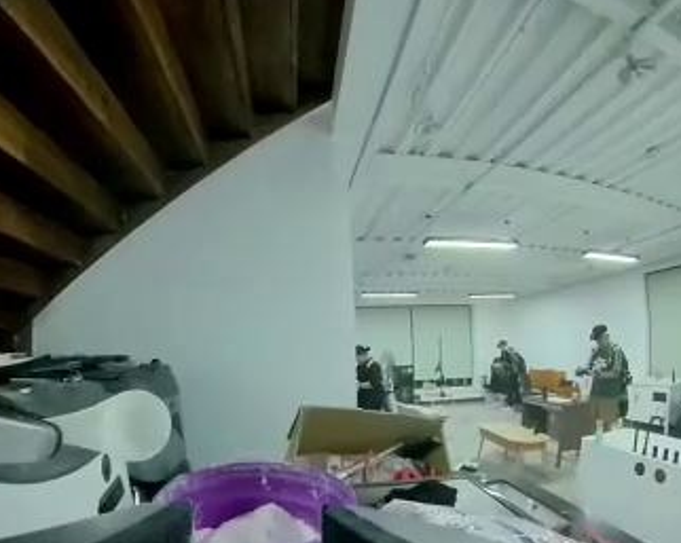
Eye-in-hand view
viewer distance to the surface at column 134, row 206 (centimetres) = 146
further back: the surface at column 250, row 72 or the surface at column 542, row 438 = surface at column 542, row 438
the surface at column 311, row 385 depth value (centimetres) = 153
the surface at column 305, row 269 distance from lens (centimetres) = 164
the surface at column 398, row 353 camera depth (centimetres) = 462
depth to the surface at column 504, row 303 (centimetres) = 484
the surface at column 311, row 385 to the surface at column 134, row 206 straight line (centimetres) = 132
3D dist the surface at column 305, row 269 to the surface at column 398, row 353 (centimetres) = 337
